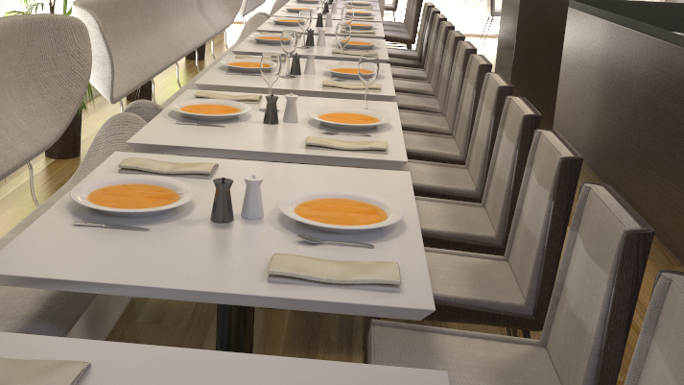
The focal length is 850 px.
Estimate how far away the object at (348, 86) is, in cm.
403.2
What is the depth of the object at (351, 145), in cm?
291.0
